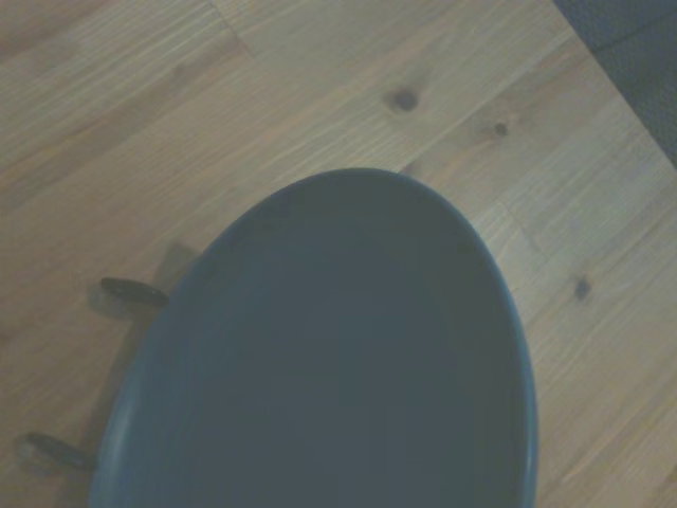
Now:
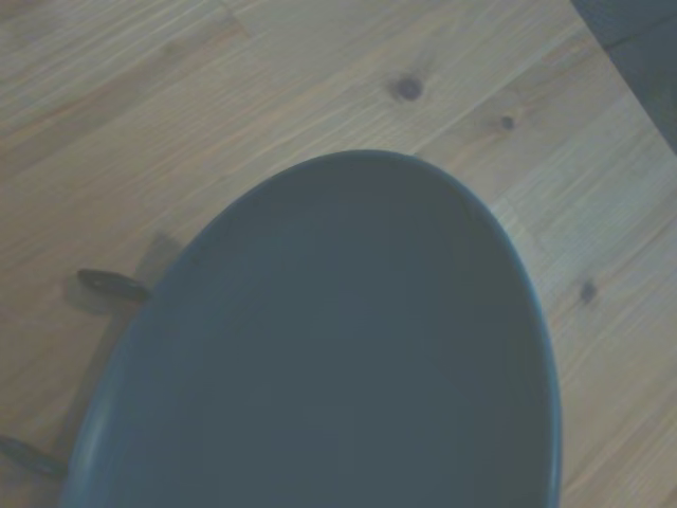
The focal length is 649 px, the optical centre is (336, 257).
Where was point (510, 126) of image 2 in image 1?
[504, 132]
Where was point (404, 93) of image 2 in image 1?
[401, 104]
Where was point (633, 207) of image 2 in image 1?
[624, 206]
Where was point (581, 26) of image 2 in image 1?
[571, 34]
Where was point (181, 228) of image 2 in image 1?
[194, 237]
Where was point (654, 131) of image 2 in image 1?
[644, 133]
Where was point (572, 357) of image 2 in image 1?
[568, 350]
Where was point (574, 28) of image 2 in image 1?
[564, 36]
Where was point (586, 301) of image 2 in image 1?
[580, 297]
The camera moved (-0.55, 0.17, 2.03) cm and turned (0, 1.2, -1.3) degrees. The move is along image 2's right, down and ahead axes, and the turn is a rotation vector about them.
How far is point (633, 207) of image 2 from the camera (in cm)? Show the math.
Match in image 1: (624, 206)
Lens distortion: small
Without the rotation = (624, 206) rotated by (0, -1.2, 1.3) degrees = (609, 213)
Disparity in x = 609 - 633 = -24 px
Pixels from centre = 609 - 336 = 273 px
Depth = (focal length * move right - pixels from centre * move ahead) / disparity = (649 * (-0.55) - 273 * 2.03) / (-24) = (-356.95 - 554.19) / (-24) = -911.14 / (-24) = 38.0 cm
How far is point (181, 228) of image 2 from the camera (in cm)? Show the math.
Match in image 1: (194, 237)
Lens distortion: small
Without the rotation = (194, 237) rotated by (0, -1.2, 1.3) degrees = (180, 234)
Disparity in y = 234 - 228 = 6 px, too small to triangulate
Depth by eye: about 29.6 cm
